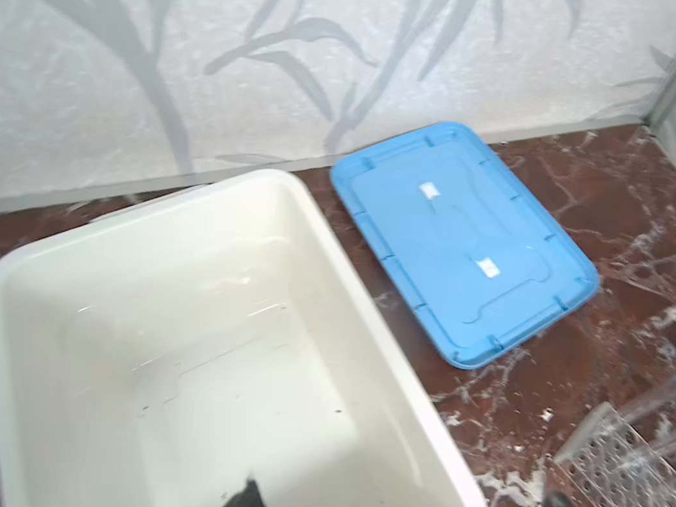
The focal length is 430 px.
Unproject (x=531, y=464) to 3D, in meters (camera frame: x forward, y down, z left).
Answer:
(0.418, 0.204, -0.201)

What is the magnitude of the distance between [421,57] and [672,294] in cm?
45.6

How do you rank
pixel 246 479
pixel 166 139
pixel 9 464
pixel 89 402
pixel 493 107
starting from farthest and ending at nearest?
pixel 493 107 → pixel 166 139 → pixel 246 479 → pixel 89 402 → pixel 9 464

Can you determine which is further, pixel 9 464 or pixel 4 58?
pixel 4 58

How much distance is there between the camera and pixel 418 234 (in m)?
0.571

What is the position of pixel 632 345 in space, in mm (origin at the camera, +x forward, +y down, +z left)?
(489, 106, -366)

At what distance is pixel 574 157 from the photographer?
2.183ft

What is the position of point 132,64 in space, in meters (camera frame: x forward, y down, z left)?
(0.535, -0.198, 0.225)

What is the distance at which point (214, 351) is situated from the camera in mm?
484

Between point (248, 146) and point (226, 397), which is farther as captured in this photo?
point (248, 146)

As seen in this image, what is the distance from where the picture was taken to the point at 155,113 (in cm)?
58.5

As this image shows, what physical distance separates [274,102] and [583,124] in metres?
0.529

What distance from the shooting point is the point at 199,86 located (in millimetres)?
569

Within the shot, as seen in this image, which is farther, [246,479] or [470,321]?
[470,321]

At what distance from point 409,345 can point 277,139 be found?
0.340 m

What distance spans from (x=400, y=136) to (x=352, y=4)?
186 millimetres

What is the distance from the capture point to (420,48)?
0.585 metres

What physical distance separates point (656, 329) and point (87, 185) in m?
0.770

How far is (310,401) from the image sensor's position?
454mm

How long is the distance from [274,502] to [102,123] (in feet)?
1.512

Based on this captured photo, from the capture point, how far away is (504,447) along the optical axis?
428mm

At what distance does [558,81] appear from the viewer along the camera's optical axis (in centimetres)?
67.0

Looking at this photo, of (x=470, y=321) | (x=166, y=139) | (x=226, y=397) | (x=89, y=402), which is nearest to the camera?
(x=89, y=402)
